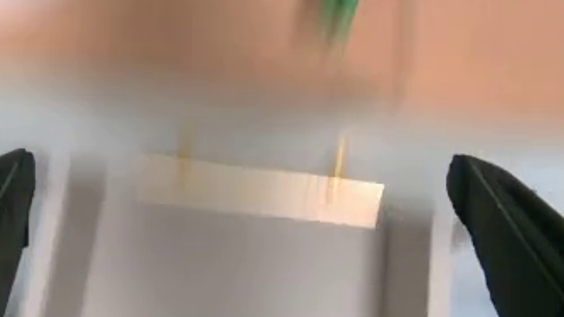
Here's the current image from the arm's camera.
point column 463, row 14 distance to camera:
22.3 centimetres.
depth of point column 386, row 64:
21.4 centimetres.
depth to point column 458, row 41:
21.9 centimetres.
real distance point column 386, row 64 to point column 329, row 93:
2.5 centimetres.
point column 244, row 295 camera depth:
55.7 centimetres.
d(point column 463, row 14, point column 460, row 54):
1.7 centimetres.
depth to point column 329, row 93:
20.9 centimetres.
